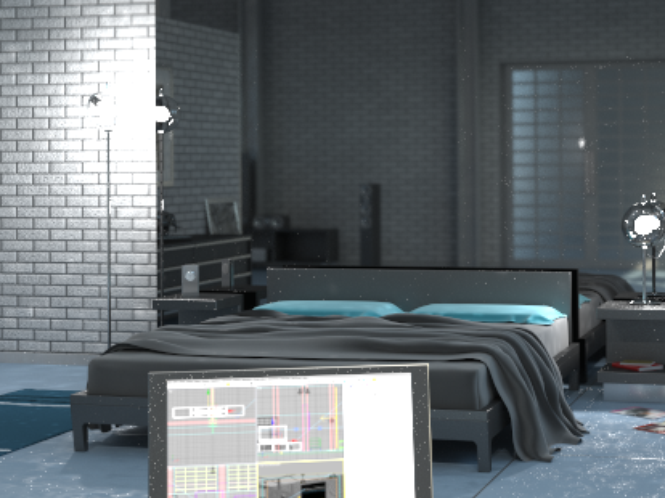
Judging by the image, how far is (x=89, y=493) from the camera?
5.72 m

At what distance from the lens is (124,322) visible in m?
9.22

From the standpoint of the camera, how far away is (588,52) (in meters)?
7.99

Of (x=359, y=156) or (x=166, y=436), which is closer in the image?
(x=166, y=436)

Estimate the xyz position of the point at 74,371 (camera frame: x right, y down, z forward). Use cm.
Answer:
(-159, 75, 906)

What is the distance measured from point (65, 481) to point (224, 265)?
9.83 ft

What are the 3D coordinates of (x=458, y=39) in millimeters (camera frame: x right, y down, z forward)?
(735, -1224, 8236)

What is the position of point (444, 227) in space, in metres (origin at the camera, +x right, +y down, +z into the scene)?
(0.66, -0.13, 8.33)

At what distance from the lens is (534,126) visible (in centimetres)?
811

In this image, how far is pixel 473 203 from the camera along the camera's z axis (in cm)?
827

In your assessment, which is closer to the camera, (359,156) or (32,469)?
(32,469)

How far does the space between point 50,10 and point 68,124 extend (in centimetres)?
75

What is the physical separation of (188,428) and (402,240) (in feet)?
21.4

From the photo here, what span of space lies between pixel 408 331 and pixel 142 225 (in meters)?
2.97

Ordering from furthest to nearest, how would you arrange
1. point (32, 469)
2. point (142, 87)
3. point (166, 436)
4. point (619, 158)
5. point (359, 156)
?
1. point (142, 87)
2. point (359, 156)
3. point (619, 158)
4. point (32, 469)
5. point (166, 436)

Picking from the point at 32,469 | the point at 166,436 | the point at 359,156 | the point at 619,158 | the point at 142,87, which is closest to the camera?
the point at 166,436

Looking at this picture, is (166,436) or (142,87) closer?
(166,436)

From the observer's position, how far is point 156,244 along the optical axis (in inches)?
353

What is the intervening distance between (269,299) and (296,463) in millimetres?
6628

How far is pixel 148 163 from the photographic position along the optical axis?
9.11m

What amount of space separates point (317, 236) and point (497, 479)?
307cm

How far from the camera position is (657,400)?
751 cm

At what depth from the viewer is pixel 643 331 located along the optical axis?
25.7ft
